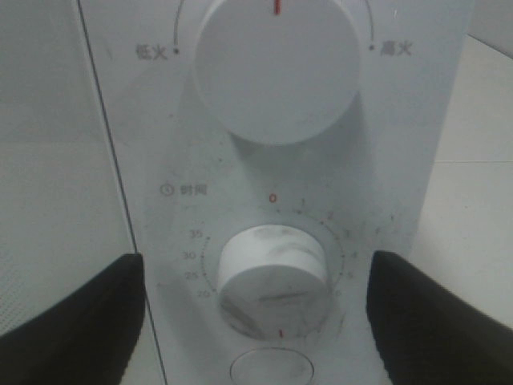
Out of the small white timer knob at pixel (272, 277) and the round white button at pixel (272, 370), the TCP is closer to the small white timer knob.
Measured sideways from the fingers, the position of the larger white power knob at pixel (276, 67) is 0.4 centimetres to the right.
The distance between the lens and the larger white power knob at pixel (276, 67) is 8.6 centimetres.
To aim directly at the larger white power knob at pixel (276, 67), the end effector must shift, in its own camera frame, up.
